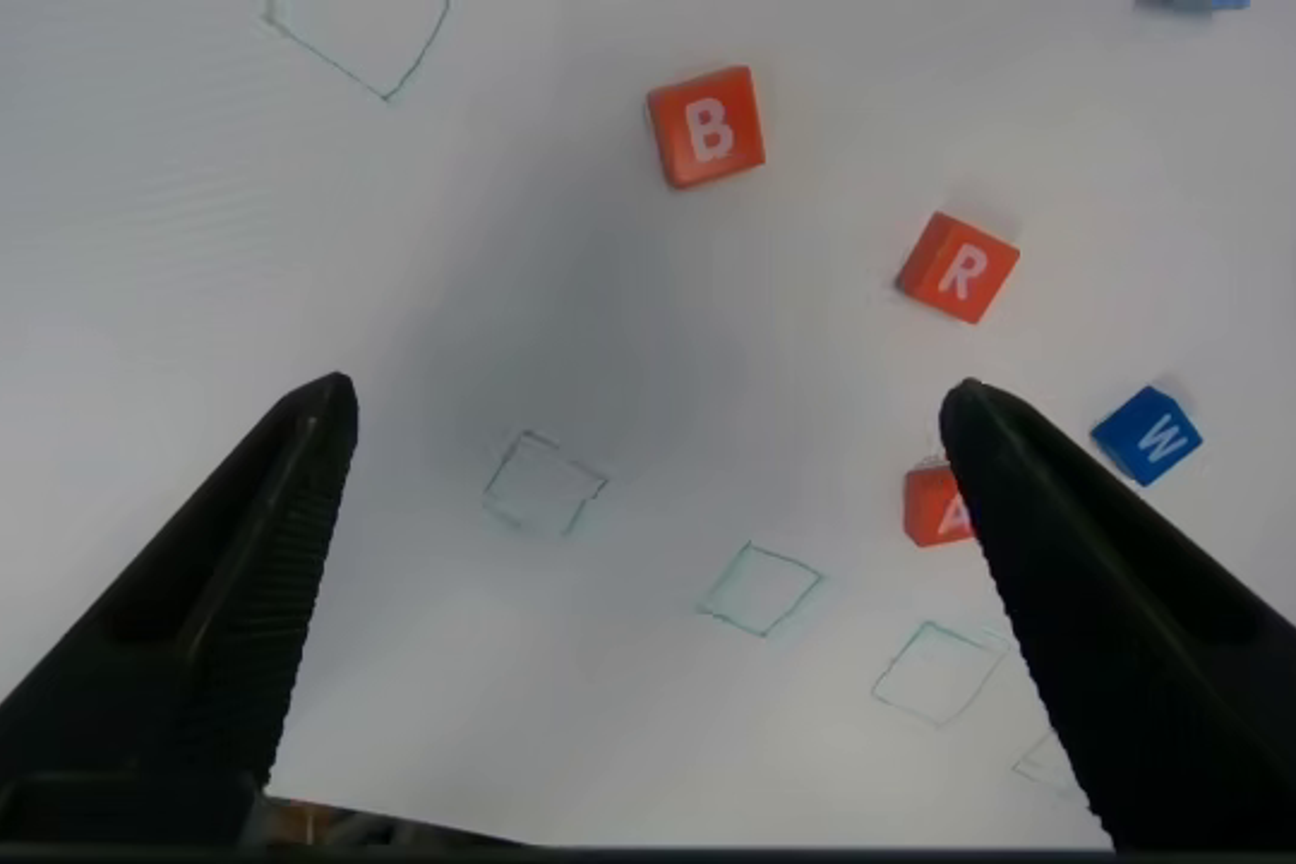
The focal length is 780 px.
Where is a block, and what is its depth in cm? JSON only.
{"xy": [706, 123], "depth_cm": 23.6}
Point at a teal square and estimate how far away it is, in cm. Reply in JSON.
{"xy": [766, 586], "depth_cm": 34.2}
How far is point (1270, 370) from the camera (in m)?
0.32
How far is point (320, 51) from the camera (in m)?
0.23
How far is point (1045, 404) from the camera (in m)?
0.32
